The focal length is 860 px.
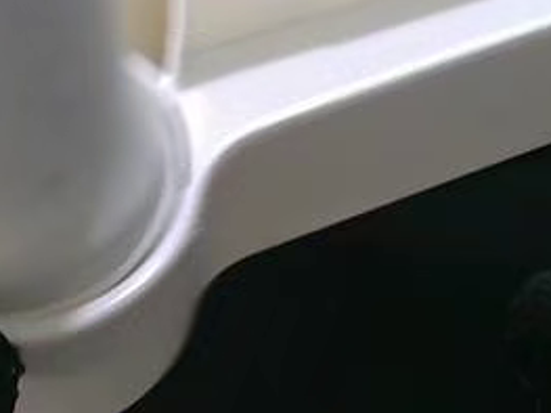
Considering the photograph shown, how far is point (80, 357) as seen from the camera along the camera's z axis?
11.6 centimetres

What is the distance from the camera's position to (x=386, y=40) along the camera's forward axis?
158 millimetres

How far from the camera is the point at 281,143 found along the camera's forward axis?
13.5 centimetres

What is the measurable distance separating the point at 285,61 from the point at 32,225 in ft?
0.208

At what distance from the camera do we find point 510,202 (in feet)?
0.541

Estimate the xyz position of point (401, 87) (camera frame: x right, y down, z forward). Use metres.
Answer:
(0.021, -0.020, 0.145)

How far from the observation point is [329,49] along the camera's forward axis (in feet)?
0.511

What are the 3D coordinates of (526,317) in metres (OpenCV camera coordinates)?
(0.028, 0.013, 0.097)

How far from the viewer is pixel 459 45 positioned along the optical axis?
153 mm

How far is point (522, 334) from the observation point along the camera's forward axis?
0.098m

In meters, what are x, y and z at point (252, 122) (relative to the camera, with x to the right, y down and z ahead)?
(-0.004, -0.013, 0.133)

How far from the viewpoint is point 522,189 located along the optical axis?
0.546 ft

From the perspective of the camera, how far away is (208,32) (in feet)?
0.494
